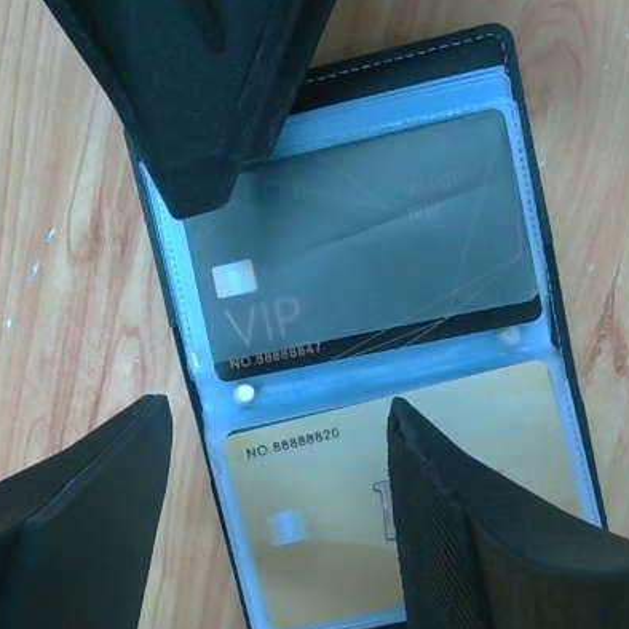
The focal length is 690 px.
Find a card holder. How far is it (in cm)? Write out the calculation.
Position in the image: (363, 291)
Edge pixels: (190, 396), (561, 307)
Span in pixels = sqrt((561 - 190)^2 + (396 - 307)^2) = 382 px
True span ≈ 10.0 cm
Depth = focal length * true span / span in pixels = 690 * 10.0 / 382 = 18.1 cm
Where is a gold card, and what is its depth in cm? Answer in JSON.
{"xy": [307, 462], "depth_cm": 17.8}
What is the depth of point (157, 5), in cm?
11.8
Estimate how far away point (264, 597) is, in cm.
18.0
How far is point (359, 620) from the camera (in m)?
0.179
